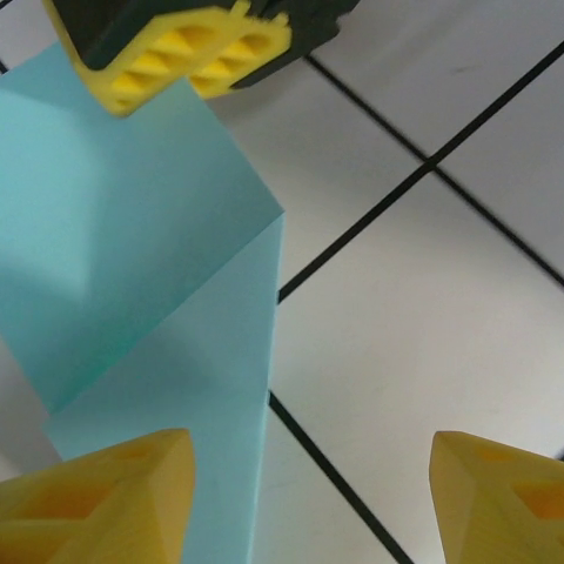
Q1. What move in the plane normal to the approach direction makes the tool tip face the turquoise sheet at (84, 235) head-on in inches? Round it.
A1. left by 3 and up by 1

Q2. What distance along the pointing axis separates the jaws from the turquoise sheet at (84, 235) in inches? Round it.
A2. 2

